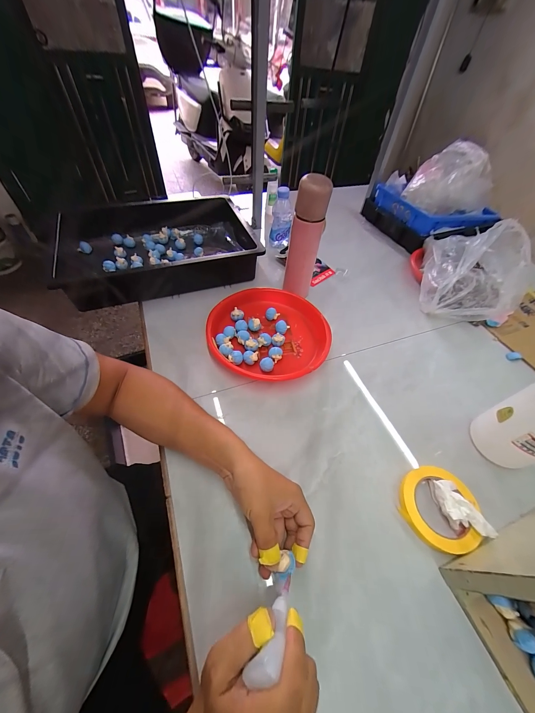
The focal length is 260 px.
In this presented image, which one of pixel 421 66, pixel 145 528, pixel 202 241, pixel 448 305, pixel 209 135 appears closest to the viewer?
pixel 145 528

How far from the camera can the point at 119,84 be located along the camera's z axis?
4.281ft

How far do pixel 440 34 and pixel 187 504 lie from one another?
294.0 cm

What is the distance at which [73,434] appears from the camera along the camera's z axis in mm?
334

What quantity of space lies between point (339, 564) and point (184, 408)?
0.30 metres

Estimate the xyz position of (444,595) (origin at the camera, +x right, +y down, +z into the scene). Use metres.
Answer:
(0.222, 0.301, 0.325)

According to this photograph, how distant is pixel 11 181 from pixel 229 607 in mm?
2229

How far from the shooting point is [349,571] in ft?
1.11

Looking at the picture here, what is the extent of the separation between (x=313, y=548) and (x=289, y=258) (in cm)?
53.8

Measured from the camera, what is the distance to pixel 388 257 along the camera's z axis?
797 millimetres

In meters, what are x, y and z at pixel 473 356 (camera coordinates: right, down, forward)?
(0.455, 0.000, 0.571)

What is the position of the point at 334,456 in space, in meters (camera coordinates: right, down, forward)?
(0.111, 0.165, 0.427)

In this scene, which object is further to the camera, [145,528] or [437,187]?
[437,187]

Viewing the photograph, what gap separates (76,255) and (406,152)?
101.61 inches

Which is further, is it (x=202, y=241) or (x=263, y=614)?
(x=202, y=241)

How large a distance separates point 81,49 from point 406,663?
2363 mm

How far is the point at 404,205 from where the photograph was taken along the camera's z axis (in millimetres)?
794

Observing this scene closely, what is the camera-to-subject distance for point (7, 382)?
240 millimetres

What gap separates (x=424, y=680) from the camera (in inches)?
11.14

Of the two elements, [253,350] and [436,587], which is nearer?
[436,587]

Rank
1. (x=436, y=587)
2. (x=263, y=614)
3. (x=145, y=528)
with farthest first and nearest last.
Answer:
(x=145, y=528), (x=436, y=587), (x=263, y=614)

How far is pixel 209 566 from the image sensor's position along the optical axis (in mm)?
344

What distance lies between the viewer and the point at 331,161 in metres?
2.12
